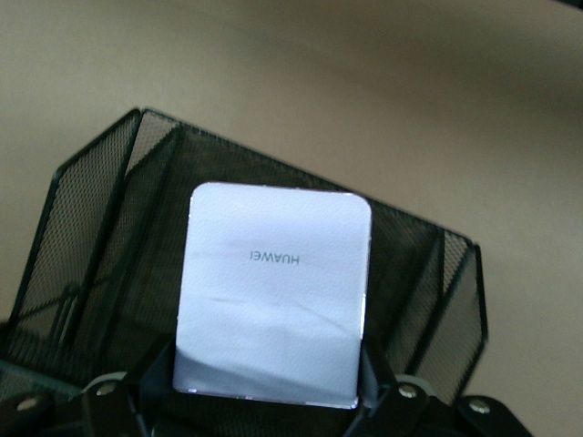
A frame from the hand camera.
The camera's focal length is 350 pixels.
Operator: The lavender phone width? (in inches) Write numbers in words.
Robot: Three inches
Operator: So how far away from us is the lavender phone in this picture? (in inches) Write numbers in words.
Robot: Six inches
